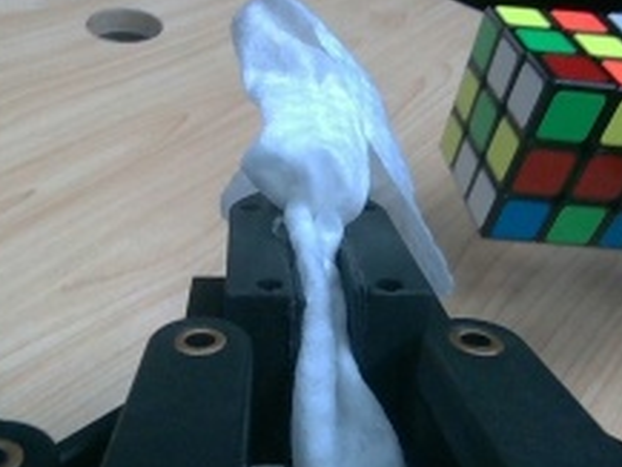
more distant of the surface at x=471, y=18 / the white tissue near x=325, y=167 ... The surface at x=471, y=18
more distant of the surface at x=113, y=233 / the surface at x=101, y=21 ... The surface at x=101, y=21
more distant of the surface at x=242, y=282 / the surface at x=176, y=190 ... The surface at x=176, y=190
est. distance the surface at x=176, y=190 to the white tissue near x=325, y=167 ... 20.4 cm
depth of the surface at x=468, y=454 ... 6.3 cm
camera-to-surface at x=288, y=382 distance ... 8.3 cm
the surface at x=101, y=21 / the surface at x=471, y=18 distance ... 28.2 cm
